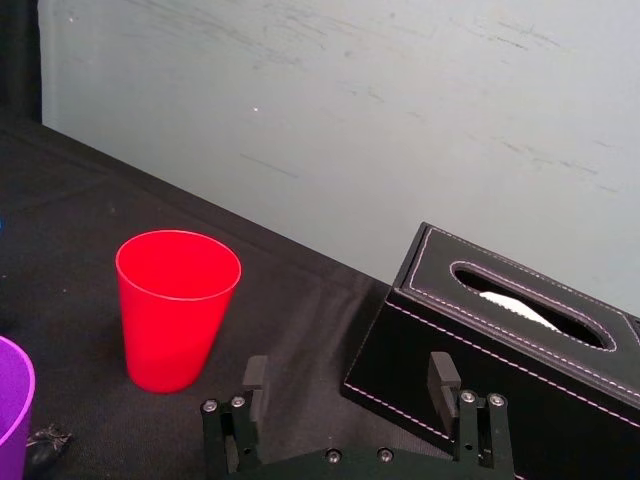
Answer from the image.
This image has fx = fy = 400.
Report the depth value at the point at (562, 329).
Options: 11 inches | 6 inches
=> 11 inches
Find the depth of the point at (436, 454).
Options: 1 inch | 5 inches | 2 inches | 10 inches
=> 10 inches
Given the point at (387, 113) and the point at (80, 269), return the one closer to the camera.
Options: the point at (80, 269) | the point at (387, 113)
=> the point at (80, 269)
depth from camera for the point at (412, 181)
Options: 26 inches | 12 inches | 6 inches
=> 26 inches
What is the distance between the camera and the point at (417, 22)?
Options: 79 inches | 42 inches | 22 inches | 148 inches
=> 22 inches
How far off is the point at (270, 25) from whoever took this picture?
Options: 25 inches | 17 inches
=> 25 inches
How far do you reckon the point at (270, 25) is from the point at (562, 329)?
Options: 24 inches | 13 inches
=> 24 inches
